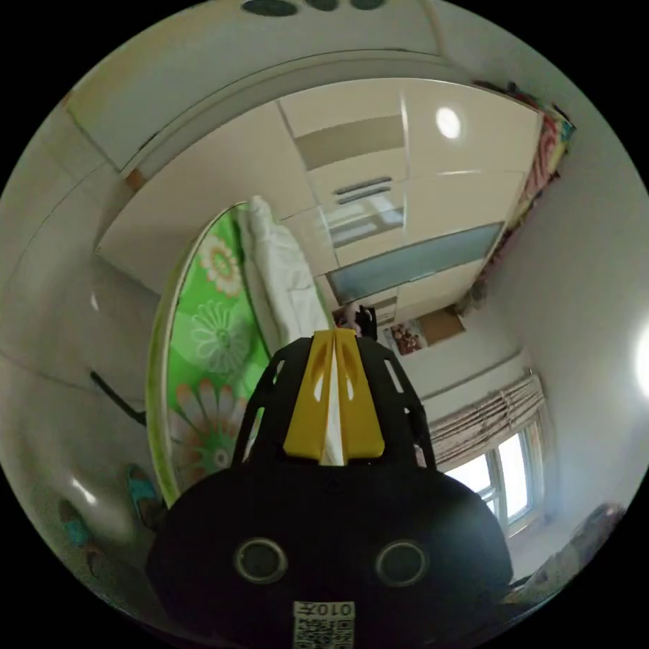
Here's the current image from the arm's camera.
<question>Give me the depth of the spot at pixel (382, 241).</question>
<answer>Its depth is about 1119 mm.</answer>
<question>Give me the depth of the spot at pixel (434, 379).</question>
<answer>Its depth is about 2342 mm.</answer>
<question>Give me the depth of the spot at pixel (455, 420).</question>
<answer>Its depth is about 1882 mm.</answer>
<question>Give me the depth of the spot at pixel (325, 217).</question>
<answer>Its depth is about 874 mm.</answer>
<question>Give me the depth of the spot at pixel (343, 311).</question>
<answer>Its depth is about 1724 mm.</answer>
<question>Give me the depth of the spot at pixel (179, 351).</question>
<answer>Its depth is about 111 mm.</answer>
